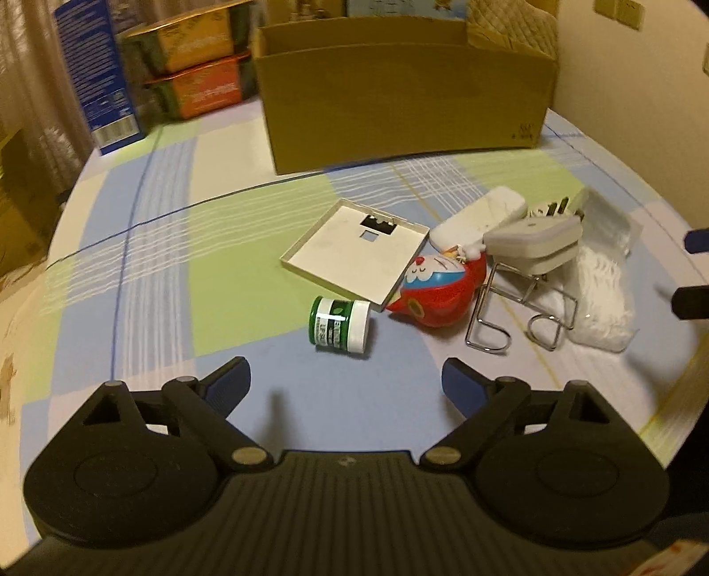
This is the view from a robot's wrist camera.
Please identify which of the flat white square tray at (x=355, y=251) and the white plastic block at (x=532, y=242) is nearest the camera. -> The white plastic block
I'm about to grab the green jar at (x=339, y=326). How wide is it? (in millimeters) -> 35 mm
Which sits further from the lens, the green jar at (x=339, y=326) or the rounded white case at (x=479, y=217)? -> The rounded white case
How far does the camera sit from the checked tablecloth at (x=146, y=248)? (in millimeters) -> 273 mm
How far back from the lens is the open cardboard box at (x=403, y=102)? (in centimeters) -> 28.6 cm
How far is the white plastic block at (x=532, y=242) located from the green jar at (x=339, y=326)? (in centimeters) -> 13.4 cm
